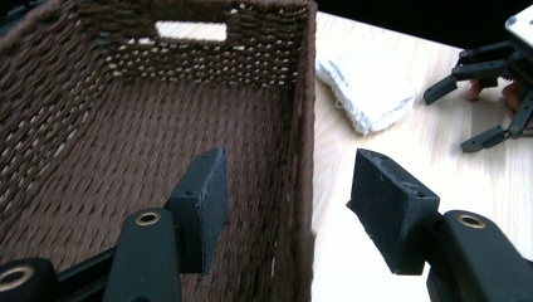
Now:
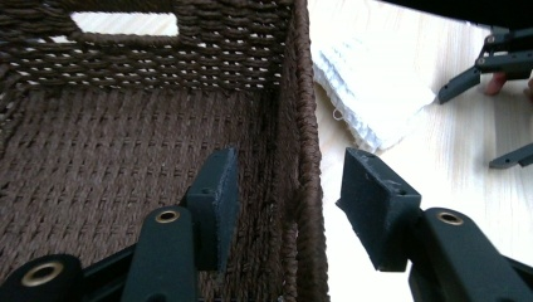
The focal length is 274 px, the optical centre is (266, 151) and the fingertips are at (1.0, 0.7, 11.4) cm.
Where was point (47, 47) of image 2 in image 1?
[134, 46]
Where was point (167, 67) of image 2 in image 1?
[215, 64]
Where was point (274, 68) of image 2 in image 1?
[293, 68]
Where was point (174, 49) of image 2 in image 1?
[221, 50]
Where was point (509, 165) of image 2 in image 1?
[477, 147]
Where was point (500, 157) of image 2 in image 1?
[469, 140]
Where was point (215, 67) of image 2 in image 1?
[249, 65]
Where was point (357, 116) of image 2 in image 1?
[354, 103]
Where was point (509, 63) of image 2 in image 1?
[478, 71]
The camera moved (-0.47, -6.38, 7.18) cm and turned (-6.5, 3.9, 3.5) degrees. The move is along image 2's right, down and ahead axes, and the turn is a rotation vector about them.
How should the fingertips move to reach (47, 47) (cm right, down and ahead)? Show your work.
Same point in image 1: (134, 46)
Lens distortion: small
With the camera's turn undone = (134, 46) rotated by (6.5, -3.9, -3.5) degrees = (95, 13)
Shift in x = 95 - 47 = 48 px
Pixels from centre = 95 - 266 = -171 px
Depth = (focal length × move right - pixels from centre × move ahead) / shift = (274 × (-0.47) - (-171) × 7.18) / 48 = (-128.78 - (-1227.78)) / 48 = 1099 / 48 = 22.9 cm
Right of the camera ≈ -18.6 cm
Down from the camera ≈ -8.8 cm
From the fingertips = (right, down, depth) - fingertips = (-18.6, -8.8, 22.9) - (1.0, 0.7, 11.4) = (-19.6, -9.5, 11.5) cm
If I closed now, would that point be between the fingertips? no
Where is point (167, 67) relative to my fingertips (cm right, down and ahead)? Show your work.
Same point in image 1: (215, 64)
Lens distortion: small
With the camera's turn undone = (215, 64) rotated by (6.5, -3.9, -3.5) degrees = (186, 31)
Shift in y = 31 - 67 = -36 px
Pixels from centre = 31 - 151 = -120 px
Depth = (focal length × move down - pixels from centre × move ahead) / shift = (274 × (-6.38) - (-120) × 7.18) / (-36) = (-1748.12 - (-861.6)) / (-36) = -886.52 / (-36) = 24.6 cm
Right of the camera = (x - centre x) × depth / focal length = (167 - 266) × 24.6 / 274 = -8.9 cm
Down from the camera = (y - centre y) × depth / focal length = (67 - 151) × 24.6 / 274 = -7.5 cm
From the fingertips = (right, down, depth) - fingertips = (-8.9, -7.5, 24.6) - (1.0, 0.7, 11.4) = (-9.9, -8.2, 13.2) cm
If I closed now, would that point be between the fingertips? no
